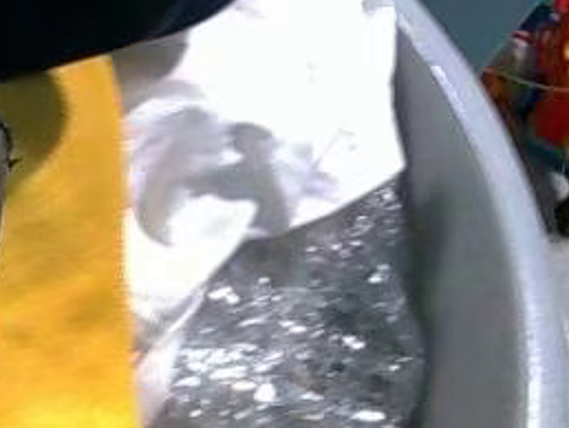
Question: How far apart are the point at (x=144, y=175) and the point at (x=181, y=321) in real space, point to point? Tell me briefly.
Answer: Roughly 3.1 centimeters in a straight line.

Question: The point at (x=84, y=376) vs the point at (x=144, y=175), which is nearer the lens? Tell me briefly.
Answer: The point at (x=84, y=376) is closer.

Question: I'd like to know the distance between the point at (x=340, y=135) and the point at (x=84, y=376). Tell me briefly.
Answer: Just about 8.5 centimeters.

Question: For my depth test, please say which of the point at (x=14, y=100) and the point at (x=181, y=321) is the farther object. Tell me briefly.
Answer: It would be the point at (x=181, y=321).

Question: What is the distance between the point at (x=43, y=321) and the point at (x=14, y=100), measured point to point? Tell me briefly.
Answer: About 3.8 centimeters.

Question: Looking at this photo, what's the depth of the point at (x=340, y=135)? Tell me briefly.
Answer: Around 20.6 centimeters.

